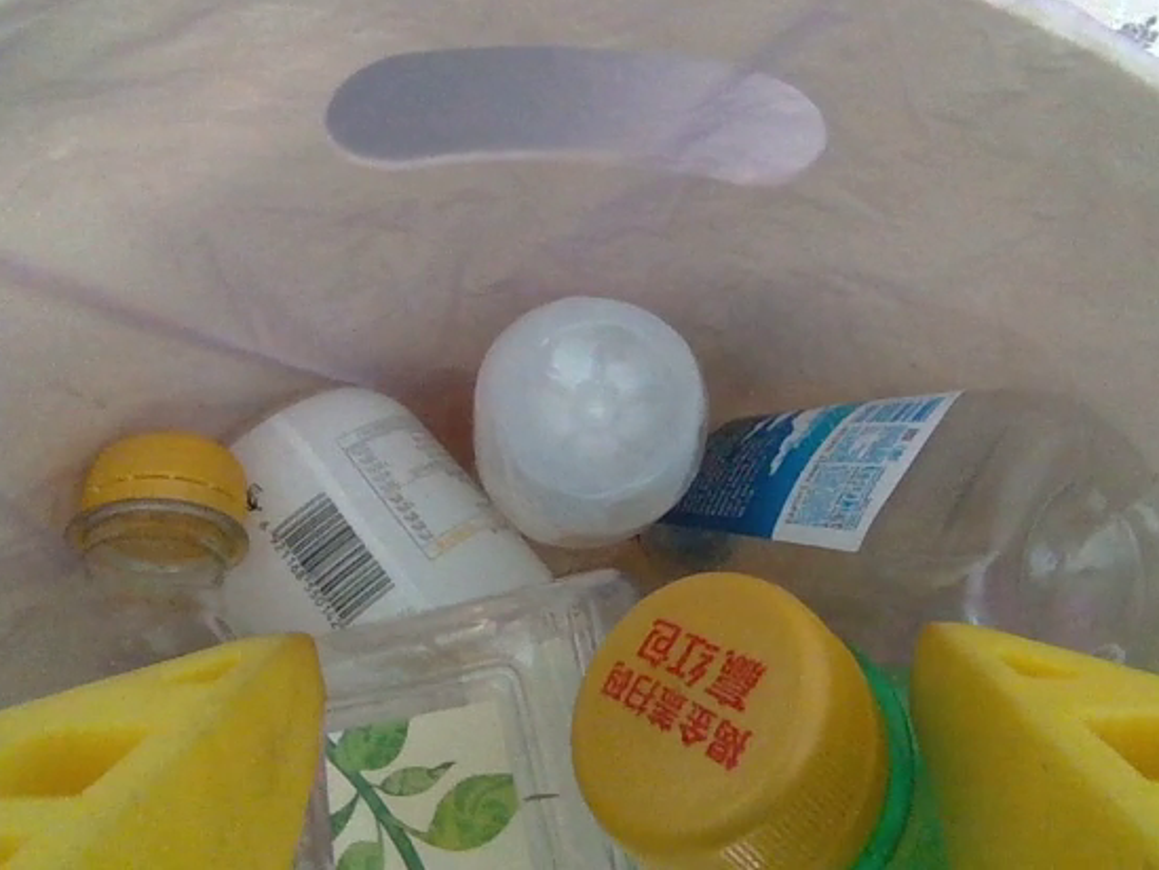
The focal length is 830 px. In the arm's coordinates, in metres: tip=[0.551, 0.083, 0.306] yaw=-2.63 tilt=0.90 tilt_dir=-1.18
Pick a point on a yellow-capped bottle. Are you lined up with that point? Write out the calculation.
Yellow-capped bottle: at (737, 742)
Spot straight below the gripper: (610, 676)
Offset right in the image ≈ 0.011 m
Offset up in the image ≈ -0.007 m
Image right, in the arm's axes = (cos(yaw), sin(yaw)) = (cos(-2.63), sin(-2.63)) = (-0.872, -0.490)
Image up, in the arm's axes = (-sin(yaw), cos(yaw)) = (0.490, -0.872)
Move = offset right × image right + offset up × image up = 0.011 × (-0.872, -0.490) + (-0.007) × (0.490, -0.872) = (-0.013, 0.001) m
New position = tip + move = (0.551, 0.083) + (-0.013, 0.001) = (0.538, 0.084) m
Distance to move = √((-0.013)² + 0.001²) = 0.013 m
Lined up (within 0.02 m)? 0.013 < 0.02, so yes
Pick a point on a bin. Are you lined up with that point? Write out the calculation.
Bin: at (254, 153)
Spot straight below the gripper: (610, 676)
Offset right in the image ≈ -0.058 m
Offset up in the image ≈ 0.085 m
Image right, in the arm's axes = (cos(yaw), sin(yaw)) = (cos(-2.63), sin(-2.63)) = (-0.872, -0.490)
Image up, in the arm's axes = (-sin(yaw), cos(yaw)) = (0.490, -0.872)
Move = offset right × image right + offset up × image up = -0.058 × (-0.872, -0.490) + 0.085 × (0.490, -0.872) = (0.092, -0.046) m
New position = tip + move = (0.551, 0.083) + (0.092, -0.046) = (0.643, 0.037) m
Distance to move = √(0.092² + (-0.046)²) = 0.103 m
Lined up (within 0.02 m)? 0.103 ≥ 0.02, so no
